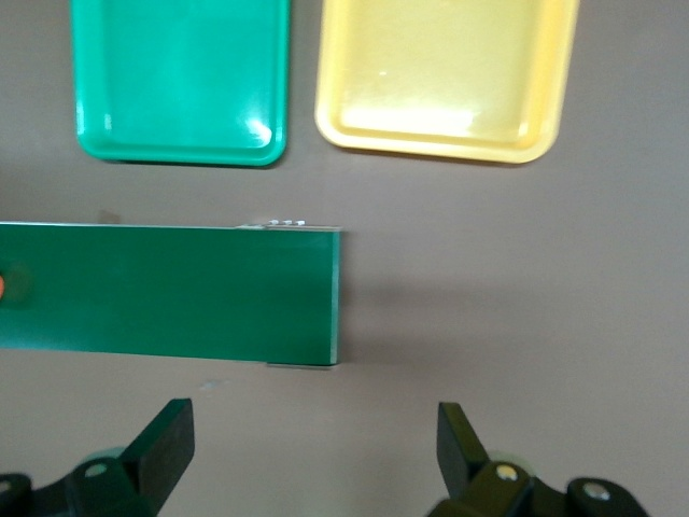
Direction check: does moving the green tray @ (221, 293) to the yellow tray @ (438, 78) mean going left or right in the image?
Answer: right
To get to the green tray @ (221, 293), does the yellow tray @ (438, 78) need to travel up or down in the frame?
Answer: down
